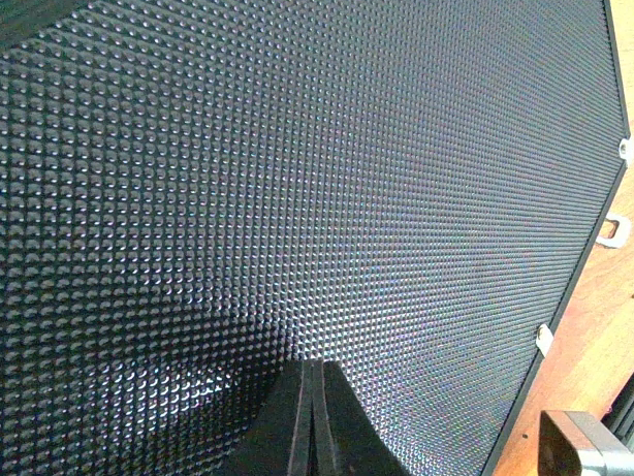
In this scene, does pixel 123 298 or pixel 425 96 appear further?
pixel 425 96

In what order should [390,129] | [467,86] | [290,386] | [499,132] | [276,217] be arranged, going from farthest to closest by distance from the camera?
[499,132] → [467,86] → [390,129] → [276,217] → [290,386]

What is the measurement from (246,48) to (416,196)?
0.263 feet

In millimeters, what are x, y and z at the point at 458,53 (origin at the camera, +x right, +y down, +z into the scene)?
(54, -70, 154)

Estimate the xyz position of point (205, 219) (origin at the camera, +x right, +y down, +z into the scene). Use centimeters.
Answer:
(-2.7, -0.4, 9.7)

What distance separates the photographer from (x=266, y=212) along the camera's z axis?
0.107 metres

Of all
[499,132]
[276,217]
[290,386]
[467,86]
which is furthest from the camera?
[499,132]

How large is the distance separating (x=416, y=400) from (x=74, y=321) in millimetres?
132

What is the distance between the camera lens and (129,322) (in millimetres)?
88

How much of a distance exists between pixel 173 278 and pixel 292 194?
0.039m

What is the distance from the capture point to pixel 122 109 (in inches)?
3.28

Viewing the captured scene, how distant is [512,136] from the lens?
0.191 m

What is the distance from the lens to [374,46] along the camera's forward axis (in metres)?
0.125

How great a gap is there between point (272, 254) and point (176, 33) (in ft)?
0.187

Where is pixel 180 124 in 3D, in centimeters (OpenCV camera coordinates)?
(-3.1, -2.6, 9.1)

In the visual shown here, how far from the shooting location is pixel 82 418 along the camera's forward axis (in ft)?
0.269

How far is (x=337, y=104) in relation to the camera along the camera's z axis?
0.118 m

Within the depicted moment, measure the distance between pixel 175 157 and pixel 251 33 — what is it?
36 mm

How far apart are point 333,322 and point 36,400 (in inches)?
3.08

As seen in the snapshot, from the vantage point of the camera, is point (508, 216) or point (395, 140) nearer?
point (395, 140)

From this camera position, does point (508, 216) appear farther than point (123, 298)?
Yes

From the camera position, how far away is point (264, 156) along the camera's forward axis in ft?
0.342

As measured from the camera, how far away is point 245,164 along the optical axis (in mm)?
101
